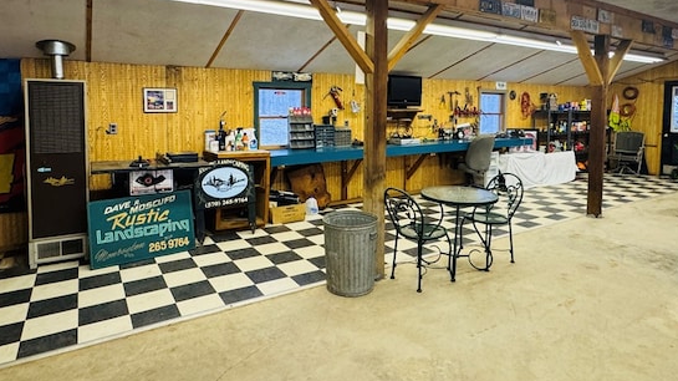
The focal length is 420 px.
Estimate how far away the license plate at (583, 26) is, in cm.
497.7
